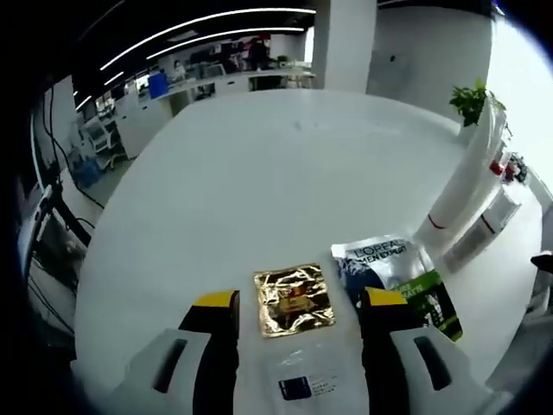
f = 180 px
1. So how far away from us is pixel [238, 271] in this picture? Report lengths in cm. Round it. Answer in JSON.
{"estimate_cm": 17}
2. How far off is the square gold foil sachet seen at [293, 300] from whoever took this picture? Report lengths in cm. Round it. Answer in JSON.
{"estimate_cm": 15}
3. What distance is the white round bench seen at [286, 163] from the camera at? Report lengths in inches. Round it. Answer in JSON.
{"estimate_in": 11}
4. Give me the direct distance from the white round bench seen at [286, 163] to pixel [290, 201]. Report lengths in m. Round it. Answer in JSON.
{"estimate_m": 0.09}
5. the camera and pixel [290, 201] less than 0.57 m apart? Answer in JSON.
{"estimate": true}
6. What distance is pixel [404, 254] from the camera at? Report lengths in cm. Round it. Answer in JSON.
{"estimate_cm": 18}
